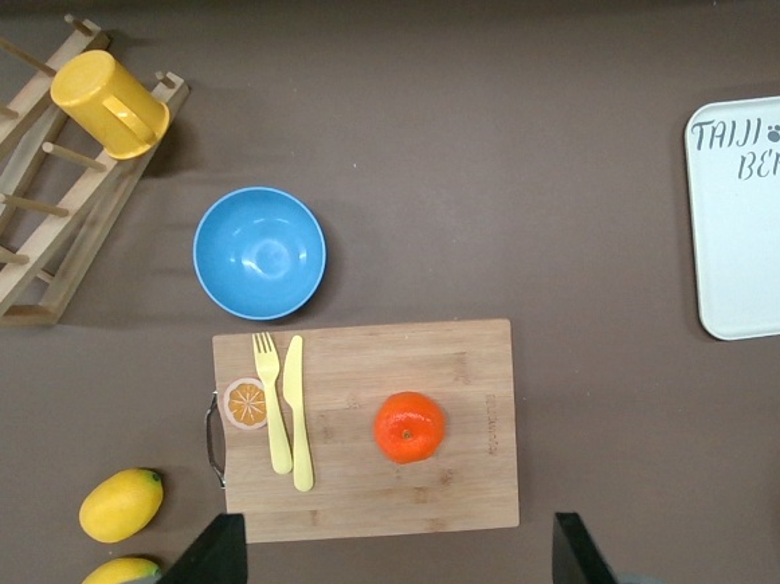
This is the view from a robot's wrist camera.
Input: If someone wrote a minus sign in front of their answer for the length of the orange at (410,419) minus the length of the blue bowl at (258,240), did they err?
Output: no
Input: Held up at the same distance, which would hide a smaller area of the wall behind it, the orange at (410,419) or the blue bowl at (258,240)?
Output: the orange
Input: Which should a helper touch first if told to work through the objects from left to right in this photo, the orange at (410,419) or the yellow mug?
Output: the yellow mug
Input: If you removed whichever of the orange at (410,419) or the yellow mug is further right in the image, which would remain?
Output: the yellow mug
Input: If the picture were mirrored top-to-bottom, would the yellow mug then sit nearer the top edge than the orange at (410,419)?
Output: no
